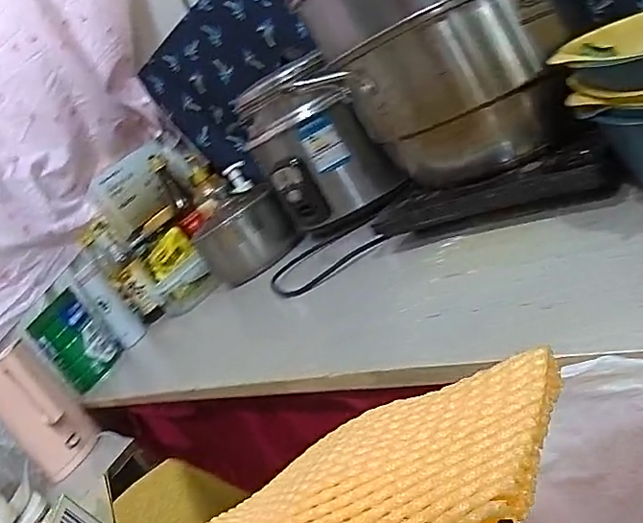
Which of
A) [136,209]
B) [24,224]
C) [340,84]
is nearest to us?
[340,84]

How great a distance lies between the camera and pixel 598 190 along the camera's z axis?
0.484m

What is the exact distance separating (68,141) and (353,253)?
35.16 inches

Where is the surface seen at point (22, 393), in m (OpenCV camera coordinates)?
(-0.538, 0.193, 0.940)

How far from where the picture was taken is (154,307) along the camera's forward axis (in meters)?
1.239

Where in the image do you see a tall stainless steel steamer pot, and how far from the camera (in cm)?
[426,41], 51.4 cm

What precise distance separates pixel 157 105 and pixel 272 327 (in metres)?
0.950

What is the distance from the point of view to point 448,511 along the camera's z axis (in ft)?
0.402

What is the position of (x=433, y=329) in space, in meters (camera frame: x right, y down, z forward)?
(0.086, 0.053, 0.453)

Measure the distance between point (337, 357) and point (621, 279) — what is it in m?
0.250

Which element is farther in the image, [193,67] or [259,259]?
[193,67]

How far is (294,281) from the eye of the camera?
81.4cm

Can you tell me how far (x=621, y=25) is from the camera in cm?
47.3

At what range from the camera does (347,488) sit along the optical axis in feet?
0.507

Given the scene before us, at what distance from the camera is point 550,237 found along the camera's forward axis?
0.482 meters

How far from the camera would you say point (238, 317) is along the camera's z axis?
32.92 inches

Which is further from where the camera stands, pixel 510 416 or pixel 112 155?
pixel 112 155

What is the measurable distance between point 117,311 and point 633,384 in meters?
1.074

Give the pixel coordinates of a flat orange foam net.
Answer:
(378, 492)
